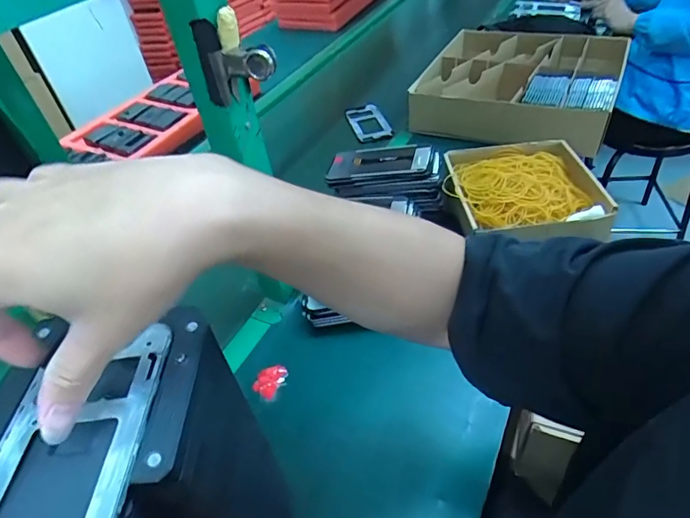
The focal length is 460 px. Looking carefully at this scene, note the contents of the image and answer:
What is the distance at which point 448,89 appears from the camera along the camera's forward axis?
2.857ft

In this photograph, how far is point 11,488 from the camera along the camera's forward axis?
214mm

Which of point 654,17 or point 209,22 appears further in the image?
point 654,17

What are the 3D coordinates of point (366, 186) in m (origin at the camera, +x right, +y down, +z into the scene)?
(0.033, -0.109, 0.689)

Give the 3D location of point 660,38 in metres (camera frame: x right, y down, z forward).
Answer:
(0.824, -0.575, 1.195)

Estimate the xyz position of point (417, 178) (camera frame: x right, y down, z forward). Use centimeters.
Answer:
(10.5, -11.6, 65.9)

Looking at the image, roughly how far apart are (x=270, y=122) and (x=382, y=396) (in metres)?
1.341

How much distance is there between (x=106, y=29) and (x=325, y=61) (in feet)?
2.312

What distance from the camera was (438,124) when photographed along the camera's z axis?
926 mm

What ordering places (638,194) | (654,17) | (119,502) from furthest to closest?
(638,194) > (654,17) > (119,502)

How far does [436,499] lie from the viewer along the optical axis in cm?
46.2

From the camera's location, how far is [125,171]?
0.191 m

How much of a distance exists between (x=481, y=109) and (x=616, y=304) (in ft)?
2.208

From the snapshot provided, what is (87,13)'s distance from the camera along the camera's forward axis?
1438 mm

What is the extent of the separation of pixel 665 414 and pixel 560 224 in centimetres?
40.8

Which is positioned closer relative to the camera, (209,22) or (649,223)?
(209,22)

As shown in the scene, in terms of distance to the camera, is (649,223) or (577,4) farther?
(649,223)

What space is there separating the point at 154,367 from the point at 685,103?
154.1cm

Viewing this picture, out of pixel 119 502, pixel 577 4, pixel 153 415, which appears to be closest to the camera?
pixel 119 502

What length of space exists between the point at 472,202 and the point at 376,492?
1.295ft

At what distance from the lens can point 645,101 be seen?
1.321 metres

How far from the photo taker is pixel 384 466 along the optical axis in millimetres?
499

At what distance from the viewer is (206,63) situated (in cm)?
40.2
